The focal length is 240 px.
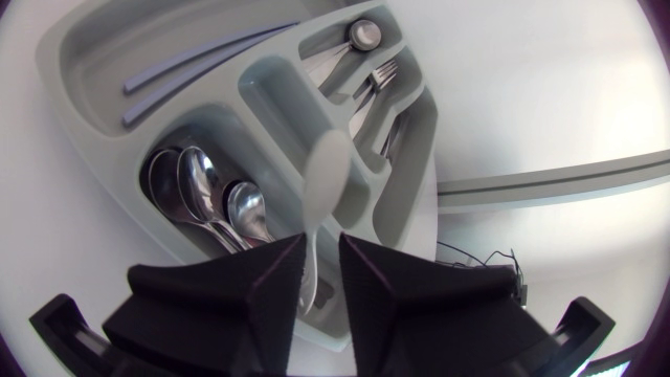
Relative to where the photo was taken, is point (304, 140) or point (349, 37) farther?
point (349, 37)

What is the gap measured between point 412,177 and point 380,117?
78mm

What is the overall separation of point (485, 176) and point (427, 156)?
55.5cm

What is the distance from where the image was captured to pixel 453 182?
1.580 feet

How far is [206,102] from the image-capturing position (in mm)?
96

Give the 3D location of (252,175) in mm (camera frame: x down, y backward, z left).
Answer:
(-1, -129, 40)

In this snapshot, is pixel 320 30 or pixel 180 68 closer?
pixel 180 68

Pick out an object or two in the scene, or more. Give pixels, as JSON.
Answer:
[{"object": "white plastic spoon", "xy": [327, 167]}]

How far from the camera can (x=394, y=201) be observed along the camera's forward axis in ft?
0.782

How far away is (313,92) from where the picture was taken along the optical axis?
14.1cm

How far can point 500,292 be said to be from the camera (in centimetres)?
3.6

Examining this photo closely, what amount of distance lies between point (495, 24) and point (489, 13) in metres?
0.030

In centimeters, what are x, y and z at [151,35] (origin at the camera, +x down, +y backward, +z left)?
(-9.0, -10.0, 11.0)

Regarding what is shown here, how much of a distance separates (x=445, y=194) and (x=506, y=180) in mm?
145

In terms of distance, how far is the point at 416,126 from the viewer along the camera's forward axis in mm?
323

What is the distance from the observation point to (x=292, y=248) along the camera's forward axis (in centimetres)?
7.6

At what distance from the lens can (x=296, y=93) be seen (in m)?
0.141

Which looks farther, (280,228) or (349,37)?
(349,37)
